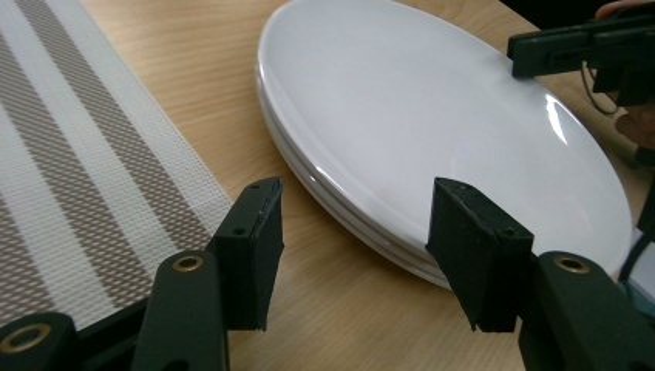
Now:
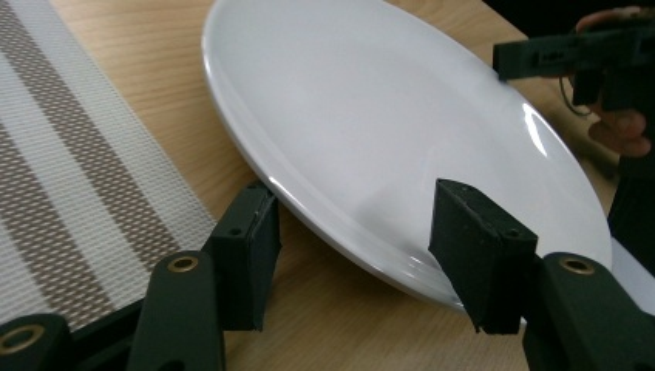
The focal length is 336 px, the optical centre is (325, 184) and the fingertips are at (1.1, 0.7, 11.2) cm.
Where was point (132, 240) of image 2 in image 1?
[169, 230]
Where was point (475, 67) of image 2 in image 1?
[498, 64]
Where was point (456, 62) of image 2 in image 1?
[480, 60]
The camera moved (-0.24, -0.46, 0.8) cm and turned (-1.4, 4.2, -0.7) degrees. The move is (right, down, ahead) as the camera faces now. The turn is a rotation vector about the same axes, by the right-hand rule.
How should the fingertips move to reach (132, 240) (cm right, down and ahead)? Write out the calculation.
Same point in image 1: (169, 230)
Lens distortion: small
With the camera's turn undone = (169, 230) rotated by (1.4, -4.2, 0.7) degrees = (138, 221)
Parallax in y = 221 - 240 = -19 px
Pixels from centre = 221 - 184 = 37 px
Depth = (focal length * move down - pixels from centre * move ahead) / parallax = (336 * (-0.46) - 37 * 0.8) / (-19) = (-154.56 - 29.6) / (-19) = -184.16 / (-19) = 9.7 cm
Right of the camera = (x - centre x) * depth / focal length = (132 - 325) * 9.7 / 336 = -5.6 cm
Down from the camera = (y - centre y) * depth / focal length = (240 - 184) * 9.7 / 336 = 1.6 cm
From the fingertips = (right, down, depth) - fingertips = (-5.6, 1.6, 9.7) - (1.1, 0.7, 11.2) = (-6.7, 0.9, -1.5) cm
Between the fingers? no
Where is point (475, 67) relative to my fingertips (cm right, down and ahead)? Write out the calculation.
Same point in image 1: (498, 64)
Lens distortion: small
With the camera's turn undone = (498, 64) rotated by (1.4, -4.2, 0.7) degrees = (471, 61)
Parallax in y = 61 - 67 = -6 px, too small to triangulate
Estimated depth: about 22.0 cm
Right of the camera: about 9.9 cm
Down from the camera: about -7.8 cm
From the fingertips = (right, down, depth) - fingertips = (9.9, -7.8, 22.0) - (1.1, 0.7, 11.2) = (8.8, -8.5, 10.8) cm
Between the fingers? no
